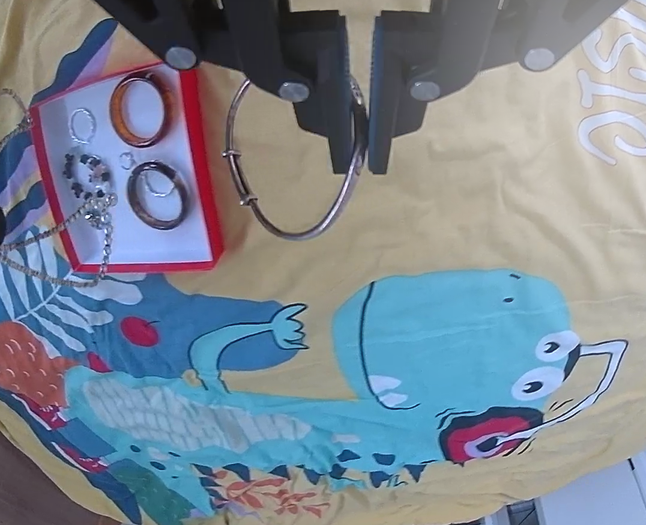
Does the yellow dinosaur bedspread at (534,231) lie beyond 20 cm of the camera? yes
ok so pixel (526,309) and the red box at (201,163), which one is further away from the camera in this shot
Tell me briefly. Probably pixel (526,309).
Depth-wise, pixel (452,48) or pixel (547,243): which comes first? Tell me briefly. Pixel (452,48) is nearer.
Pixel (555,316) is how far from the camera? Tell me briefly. It's about 40.6 cm away.
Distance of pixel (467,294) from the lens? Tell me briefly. 39.8 cm.
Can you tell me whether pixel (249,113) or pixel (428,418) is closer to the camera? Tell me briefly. Pixel (249,113) is nearer the lens.
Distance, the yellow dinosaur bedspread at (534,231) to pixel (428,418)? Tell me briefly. Straight line: 34.3 cm.
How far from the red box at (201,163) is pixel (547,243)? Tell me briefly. About 36.9 cm, straight-line.
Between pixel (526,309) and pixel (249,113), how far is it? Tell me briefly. I get 38.3 cm.
